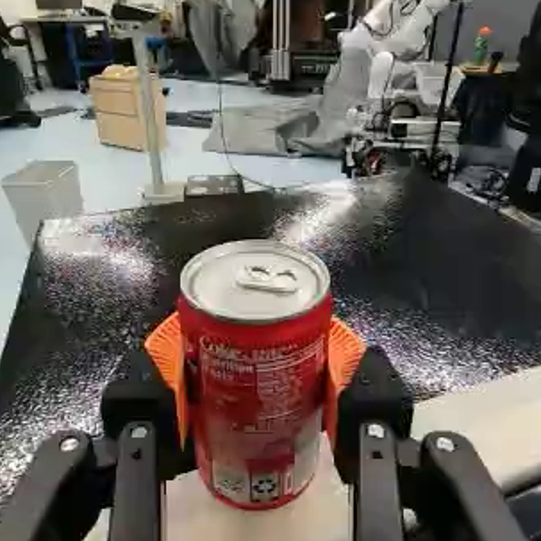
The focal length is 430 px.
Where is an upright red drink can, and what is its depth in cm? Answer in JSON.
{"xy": [256, 390], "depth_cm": 15.4}
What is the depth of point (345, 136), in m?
2.945
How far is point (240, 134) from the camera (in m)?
3.585
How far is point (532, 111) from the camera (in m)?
2.279
